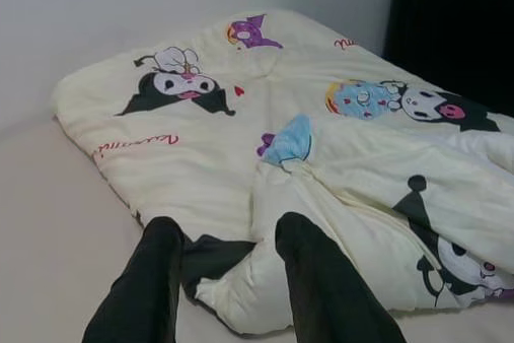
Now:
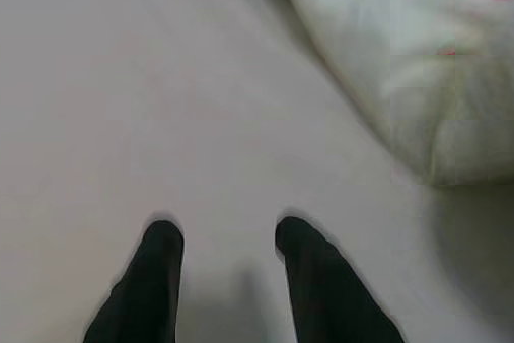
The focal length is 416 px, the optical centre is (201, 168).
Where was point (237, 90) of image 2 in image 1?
out of view
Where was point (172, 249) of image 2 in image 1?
on the gripper
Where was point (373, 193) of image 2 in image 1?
out of view
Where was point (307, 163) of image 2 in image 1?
out of view
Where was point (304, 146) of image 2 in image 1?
out of view
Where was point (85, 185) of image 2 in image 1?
out of view
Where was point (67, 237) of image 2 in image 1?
out of view
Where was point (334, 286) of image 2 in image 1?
on the gripper
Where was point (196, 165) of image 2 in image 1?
out of view
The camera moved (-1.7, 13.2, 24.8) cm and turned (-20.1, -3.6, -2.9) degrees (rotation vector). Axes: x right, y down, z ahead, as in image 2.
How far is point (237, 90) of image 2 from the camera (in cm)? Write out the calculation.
In image 1: out of view, so can't triangulate
Estimated depth ≈ 22.6 cm
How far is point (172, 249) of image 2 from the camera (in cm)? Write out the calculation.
In image 1: it moves with the camera, so can't triangulate
Estimated depth ≈ 9.3 cm
